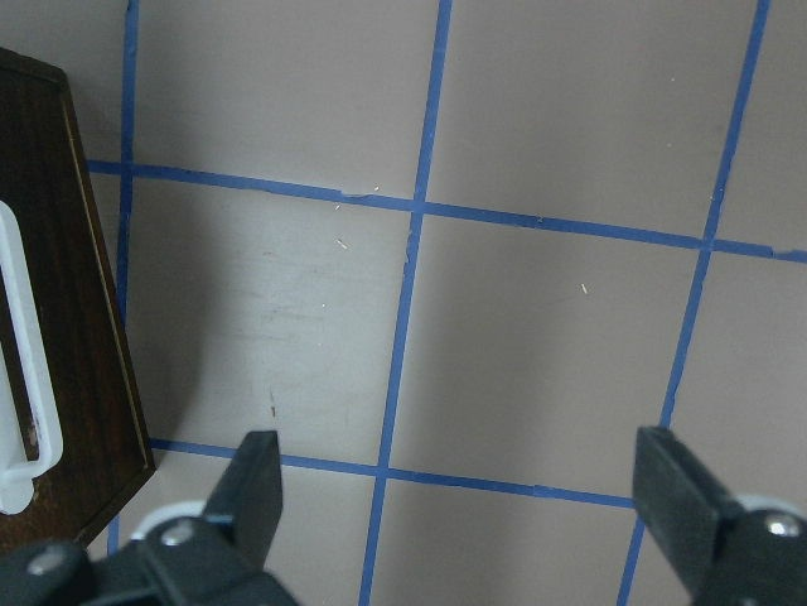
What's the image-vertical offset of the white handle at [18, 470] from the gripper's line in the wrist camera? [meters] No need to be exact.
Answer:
0.10 meters down
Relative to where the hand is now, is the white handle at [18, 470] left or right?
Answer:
left
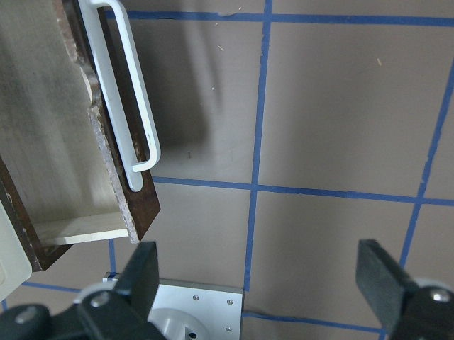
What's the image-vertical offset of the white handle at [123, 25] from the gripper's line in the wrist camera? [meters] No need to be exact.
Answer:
0.14 meters up
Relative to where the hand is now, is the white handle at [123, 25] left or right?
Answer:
left
